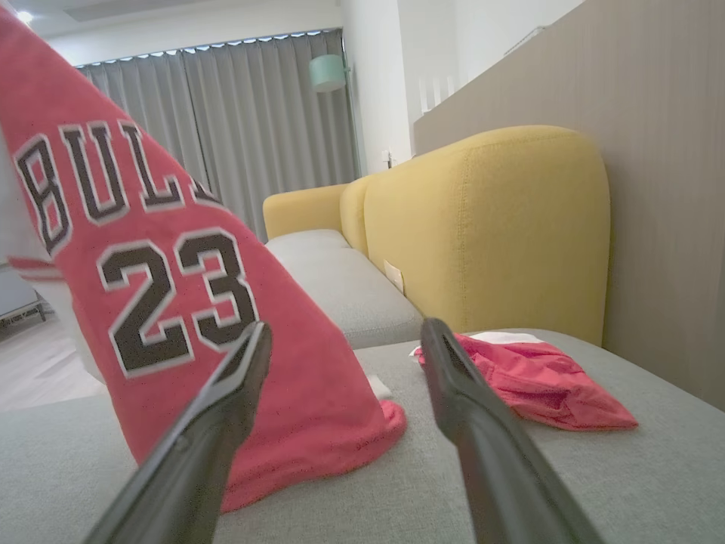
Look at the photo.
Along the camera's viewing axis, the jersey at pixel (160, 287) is 237 mm out.
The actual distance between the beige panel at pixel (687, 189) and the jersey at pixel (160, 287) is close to 716 mm.
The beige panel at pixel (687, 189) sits 575 mm from the camera.
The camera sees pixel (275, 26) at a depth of 3576 mm.
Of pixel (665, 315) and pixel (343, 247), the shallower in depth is pixel (665, 315).
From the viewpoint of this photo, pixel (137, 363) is 233 mm away.
